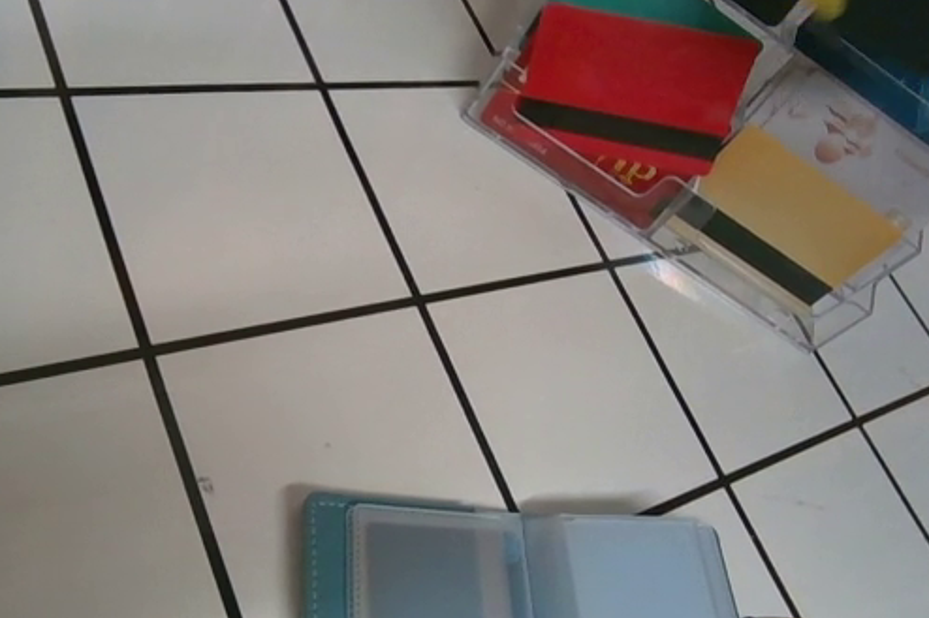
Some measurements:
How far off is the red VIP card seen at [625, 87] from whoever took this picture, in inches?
It's about 11.9 in away.
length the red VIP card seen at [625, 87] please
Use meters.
close to 0.087 m
